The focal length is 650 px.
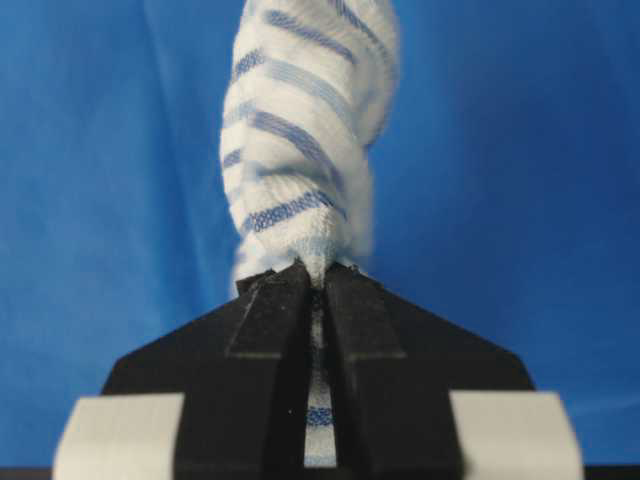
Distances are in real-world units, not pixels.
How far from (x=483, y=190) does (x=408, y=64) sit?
8.5cm

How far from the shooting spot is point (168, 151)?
1.213 feet

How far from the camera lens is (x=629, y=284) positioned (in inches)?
13.72

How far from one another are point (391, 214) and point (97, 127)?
0.577 feet

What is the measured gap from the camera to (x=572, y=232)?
13.95 inches

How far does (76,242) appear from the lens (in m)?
0.365

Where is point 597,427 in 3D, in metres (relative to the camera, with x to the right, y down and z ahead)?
(0.146, 0.092, 0.337)

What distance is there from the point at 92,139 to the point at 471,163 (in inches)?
8.51

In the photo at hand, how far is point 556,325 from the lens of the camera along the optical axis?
347 mm

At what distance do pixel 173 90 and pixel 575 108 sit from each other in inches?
9.01

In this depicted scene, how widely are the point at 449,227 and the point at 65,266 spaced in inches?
8.44

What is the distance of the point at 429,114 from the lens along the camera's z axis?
368mm

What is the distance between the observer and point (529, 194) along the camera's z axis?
0.359 m

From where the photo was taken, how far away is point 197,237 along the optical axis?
36.1cm

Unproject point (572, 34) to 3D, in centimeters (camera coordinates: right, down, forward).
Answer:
(14.7, -12.3, 37.2)

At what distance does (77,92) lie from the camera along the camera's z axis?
37.9 cm

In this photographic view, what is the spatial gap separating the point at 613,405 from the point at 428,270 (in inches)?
4.64

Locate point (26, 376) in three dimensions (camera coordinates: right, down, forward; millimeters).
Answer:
(-158, 69, 354)
